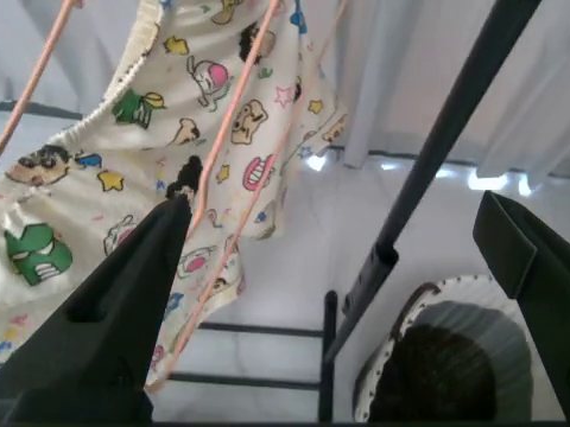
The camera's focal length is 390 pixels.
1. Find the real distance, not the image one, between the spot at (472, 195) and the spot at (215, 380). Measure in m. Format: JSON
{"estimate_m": 1.06}
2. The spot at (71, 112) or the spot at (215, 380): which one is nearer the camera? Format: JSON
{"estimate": "spot at (215, 380)"}
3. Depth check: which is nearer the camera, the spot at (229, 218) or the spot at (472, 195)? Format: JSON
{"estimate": "spot at (229, 218)"}
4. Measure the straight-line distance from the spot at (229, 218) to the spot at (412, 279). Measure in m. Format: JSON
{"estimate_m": 0.89}
